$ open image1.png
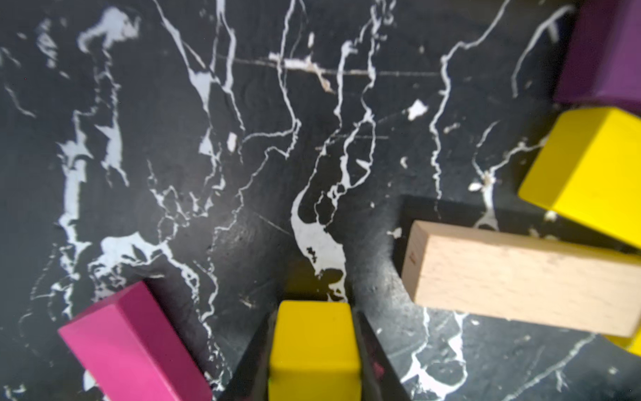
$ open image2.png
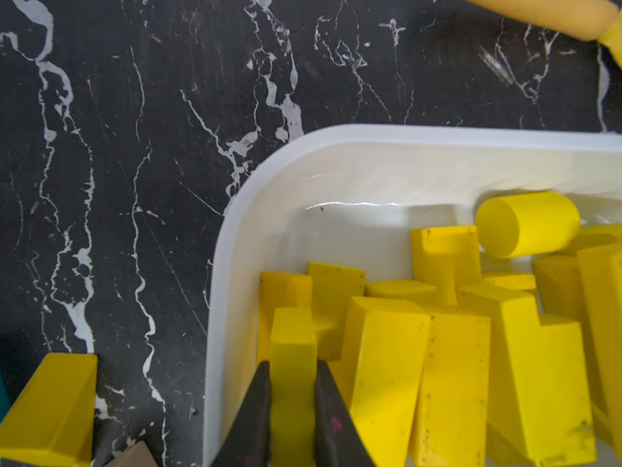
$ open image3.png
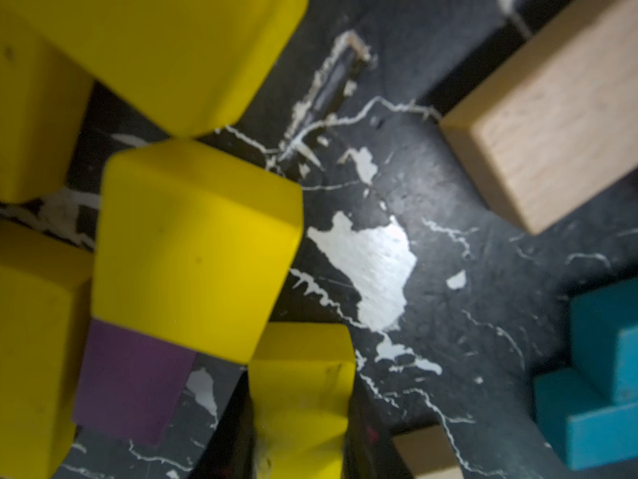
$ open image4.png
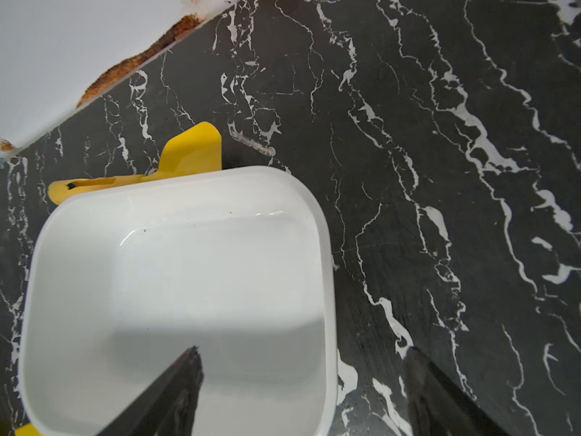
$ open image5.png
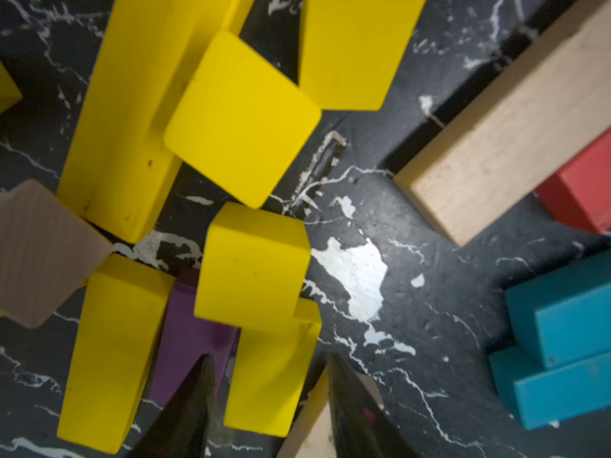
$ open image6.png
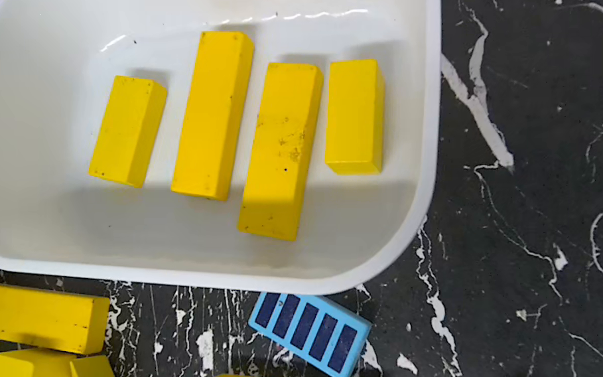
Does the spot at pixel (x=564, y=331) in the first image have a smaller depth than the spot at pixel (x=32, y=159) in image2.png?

yep

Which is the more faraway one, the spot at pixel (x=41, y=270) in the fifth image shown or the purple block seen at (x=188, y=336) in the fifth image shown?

the purple block seen at (x=188, y=336) in the fifth image shown

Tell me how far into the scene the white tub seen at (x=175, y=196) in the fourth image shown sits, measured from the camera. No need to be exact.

21 cm

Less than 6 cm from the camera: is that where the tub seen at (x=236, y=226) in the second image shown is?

nope

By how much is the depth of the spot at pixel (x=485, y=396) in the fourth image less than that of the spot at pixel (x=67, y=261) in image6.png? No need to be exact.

7 cm

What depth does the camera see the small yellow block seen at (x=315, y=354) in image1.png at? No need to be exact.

8 cm

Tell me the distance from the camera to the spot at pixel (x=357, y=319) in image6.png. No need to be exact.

21 cm

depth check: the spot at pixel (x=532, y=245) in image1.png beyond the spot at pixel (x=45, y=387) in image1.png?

nope

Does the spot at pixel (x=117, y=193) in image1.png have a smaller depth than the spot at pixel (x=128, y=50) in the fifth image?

nope

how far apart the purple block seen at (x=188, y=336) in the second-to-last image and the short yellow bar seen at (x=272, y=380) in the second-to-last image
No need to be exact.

4 cm

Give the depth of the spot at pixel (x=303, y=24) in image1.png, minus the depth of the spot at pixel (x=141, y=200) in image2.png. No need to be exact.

-7 cm

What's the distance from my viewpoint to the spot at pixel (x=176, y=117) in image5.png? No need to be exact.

6 cm

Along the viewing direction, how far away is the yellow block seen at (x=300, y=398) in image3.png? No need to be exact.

8 cm

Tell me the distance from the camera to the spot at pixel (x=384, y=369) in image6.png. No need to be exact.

22 cm

